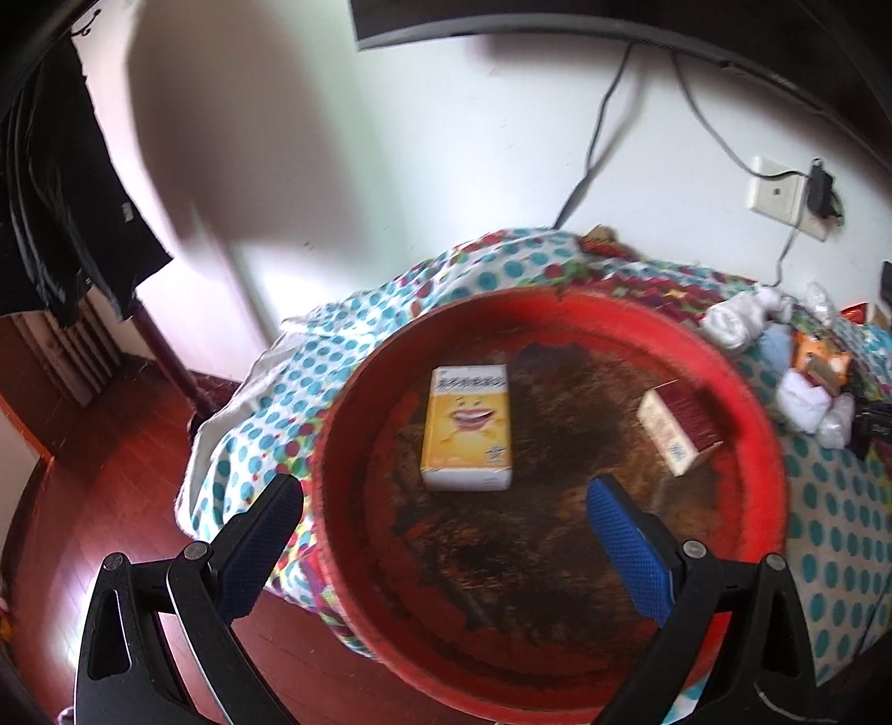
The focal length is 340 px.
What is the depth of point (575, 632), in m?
0.140
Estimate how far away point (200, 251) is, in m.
0.683
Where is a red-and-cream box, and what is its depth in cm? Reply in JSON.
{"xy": [683, 431], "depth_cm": 18.8}
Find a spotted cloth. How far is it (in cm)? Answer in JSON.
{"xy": [314, 363], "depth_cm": 55.0}
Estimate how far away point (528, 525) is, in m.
0.193
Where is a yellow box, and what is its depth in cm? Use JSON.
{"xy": [466, 454], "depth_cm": 20.0}
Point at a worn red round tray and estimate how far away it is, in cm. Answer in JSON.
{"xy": [497, 603], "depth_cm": 16.0}
